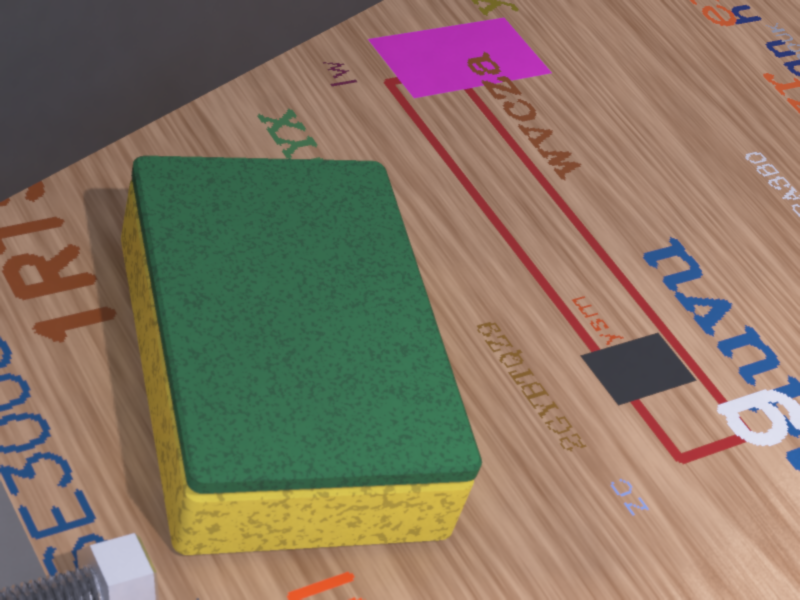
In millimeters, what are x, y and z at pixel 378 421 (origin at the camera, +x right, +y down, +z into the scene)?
(-5, 28, 372)

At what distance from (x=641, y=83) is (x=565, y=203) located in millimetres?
76

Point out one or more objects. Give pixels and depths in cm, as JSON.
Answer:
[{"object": "sponge", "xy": [291, 357], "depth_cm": 37.9}]

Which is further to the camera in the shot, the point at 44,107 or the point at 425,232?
the point at 425,232

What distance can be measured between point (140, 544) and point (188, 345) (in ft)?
0.17

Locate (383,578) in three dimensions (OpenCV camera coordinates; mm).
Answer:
(-4, 65, 379)

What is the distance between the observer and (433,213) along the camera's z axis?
1.552ft

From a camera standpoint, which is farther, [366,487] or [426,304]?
[426,304]

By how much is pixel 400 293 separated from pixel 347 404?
0.04 metres

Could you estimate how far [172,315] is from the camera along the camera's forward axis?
0.38m

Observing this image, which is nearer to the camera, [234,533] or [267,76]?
[234,533]

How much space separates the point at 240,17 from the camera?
475 millimetres

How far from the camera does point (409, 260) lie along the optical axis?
412 millimetres

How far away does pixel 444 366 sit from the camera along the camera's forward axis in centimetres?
38.9

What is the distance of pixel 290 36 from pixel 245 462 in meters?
0.19

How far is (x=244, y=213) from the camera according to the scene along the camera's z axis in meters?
0.41

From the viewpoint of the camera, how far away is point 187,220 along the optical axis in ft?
1.32

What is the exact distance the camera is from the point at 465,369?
432 millimetres
